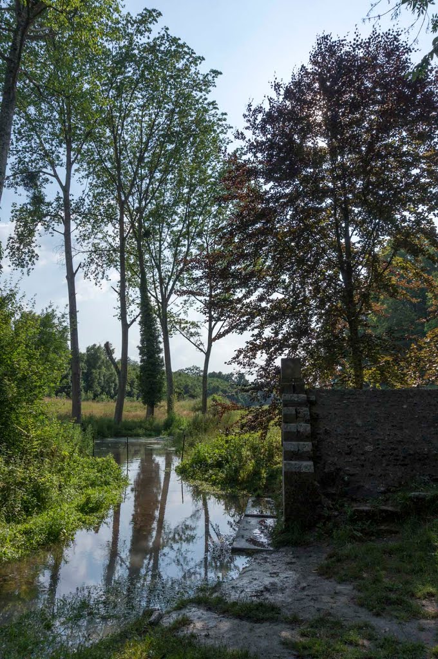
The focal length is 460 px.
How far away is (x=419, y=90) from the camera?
970cm

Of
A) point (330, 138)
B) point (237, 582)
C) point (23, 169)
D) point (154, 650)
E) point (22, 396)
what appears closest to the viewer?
point (154, 650)

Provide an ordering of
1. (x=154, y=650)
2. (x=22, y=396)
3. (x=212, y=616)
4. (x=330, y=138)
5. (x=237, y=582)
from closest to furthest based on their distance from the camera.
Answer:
(x=154, y=650), (x=212, y=616), (x=237, y=582), (x=22, y=396), (x=330, y=138)

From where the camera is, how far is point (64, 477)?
9406 mm

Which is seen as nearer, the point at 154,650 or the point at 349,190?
the point at 154,650

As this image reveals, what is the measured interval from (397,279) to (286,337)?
3.06 meters

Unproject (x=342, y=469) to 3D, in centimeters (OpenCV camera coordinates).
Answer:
(190, 215, 712)

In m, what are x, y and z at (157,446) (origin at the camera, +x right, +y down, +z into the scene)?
(-2.53, 4.81, 19.11)

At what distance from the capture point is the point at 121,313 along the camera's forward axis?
78.9 ft

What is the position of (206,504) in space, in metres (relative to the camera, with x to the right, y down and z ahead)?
(-0.26, 3.66, 9.68)

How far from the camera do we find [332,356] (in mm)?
9586

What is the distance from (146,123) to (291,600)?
2441 cm

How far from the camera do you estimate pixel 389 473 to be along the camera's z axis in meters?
7.01

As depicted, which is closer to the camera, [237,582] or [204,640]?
[204,640]

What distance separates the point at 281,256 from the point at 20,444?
6.39 meters

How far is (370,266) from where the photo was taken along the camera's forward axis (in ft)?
33.3

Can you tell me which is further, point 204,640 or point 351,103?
point 351,103

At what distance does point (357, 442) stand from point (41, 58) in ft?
58.9

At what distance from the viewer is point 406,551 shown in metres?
5.37

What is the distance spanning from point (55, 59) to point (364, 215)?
11130 mm

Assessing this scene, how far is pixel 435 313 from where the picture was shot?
1030cm

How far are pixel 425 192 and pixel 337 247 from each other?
2055 mm

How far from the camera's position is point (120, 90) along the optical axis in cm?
2194
